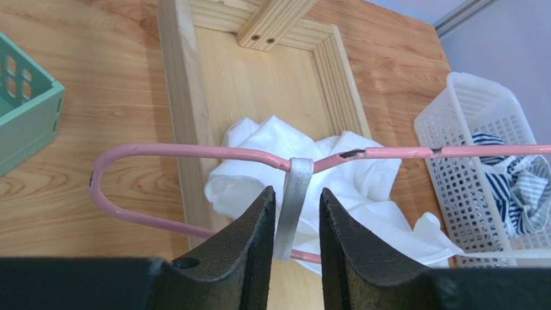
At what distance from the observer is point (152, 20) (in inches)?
15.67

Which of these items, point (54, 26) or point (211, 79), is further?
point (211, 79)

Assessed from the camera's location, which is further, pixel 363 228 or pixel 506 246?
pixel 506 246

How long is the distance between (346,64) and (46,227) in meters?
0.380

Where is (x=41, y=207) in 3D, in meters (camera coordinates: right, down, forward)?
(-0.179, 0.040, 0.285)

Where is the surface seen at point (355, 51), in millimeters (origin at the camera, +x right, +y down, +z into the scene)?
(137, -177, 599)

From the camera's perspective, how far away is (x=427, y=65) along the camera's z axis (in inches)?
28.77

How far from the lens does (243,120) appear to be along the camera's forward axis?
1.222ft

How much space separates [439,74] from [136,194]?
0.669 metres

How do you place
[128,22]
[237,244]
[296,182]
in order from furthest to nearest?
[128,22] → [296,182] → [237,244]

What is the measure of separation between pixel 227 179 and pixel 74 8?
0.234 metres

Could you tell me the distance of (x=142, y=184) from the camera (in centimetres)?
33.2

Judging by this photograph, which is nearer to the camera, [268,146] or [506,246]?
[268,146]

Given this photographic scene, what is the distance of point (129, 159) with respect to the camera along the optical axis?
1.092 ft

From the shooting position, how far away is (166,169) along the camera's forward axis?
1.145 ft

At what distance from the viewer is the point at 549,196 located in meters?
0.591

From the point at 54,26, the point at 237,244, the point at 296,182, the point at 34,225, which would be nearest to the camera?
the point at 237,244

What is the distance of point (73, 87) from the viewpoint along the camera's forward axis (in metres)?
0.329

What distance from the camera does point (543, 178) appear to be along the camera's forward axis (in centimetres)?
59.9

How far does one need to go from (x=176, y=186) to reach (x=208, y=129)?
65 mm

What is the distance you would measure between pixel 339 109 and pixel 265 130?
0.152 meters

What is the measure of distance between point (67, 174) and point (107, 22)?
162 millimetres

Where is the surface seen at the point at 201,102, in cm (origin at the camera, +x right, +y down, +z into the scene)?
(-6.7, -4.8, 33.4)
